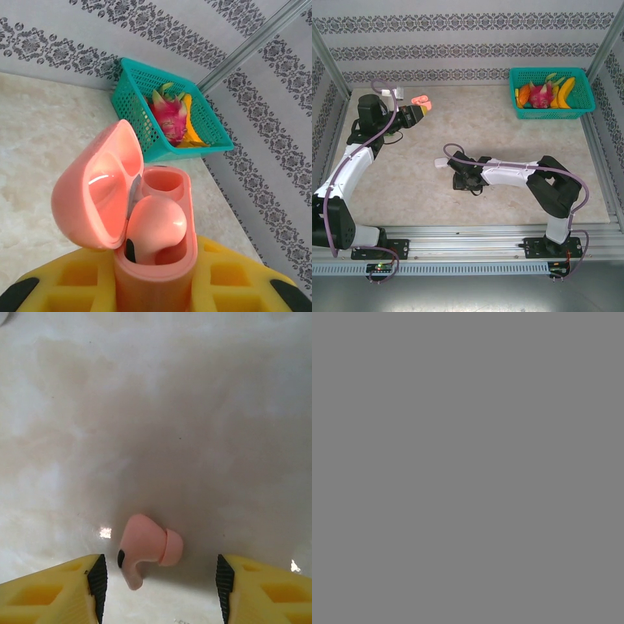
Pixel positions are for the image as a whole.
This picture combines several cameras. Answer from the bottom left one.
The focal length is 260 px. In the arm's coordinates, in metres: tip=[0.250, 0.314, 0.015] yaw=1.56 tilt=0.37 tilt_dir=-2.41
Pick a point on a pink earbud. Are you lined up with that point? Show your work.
Pink earbud: pixel (146, 554)
Going straight down, the gripper lands at: (162, 567)
Offset right in the picture ≈ -0.005 m
Offset up in the picture ≈ 0.006 m
Picture right, in the arm's axes = (cos(yaw), sin(yaw)) = (cos(1.56), sin(1.56)) = (0.011, 1.000)
Picture up, in the arm's axes = (-sin(yaw), cos(yaw)) = (-1.000, 0.011)
Move = offset right × picture right + offset up × picture up = -0.005 × (0.011, 1.000) + 0.006 × (-1.000, 0.011) = (-0.006, -0.005) m
Goal = tip + move = (0.250, 0.314) + (-0.006, -0.005) = (0.244, 0.309) m
Distance to move = √((-0.006)² + (-0.005)²) = 0.008 m
Lined up (within 0.02 m)? 0.008 < 0.02, so yes
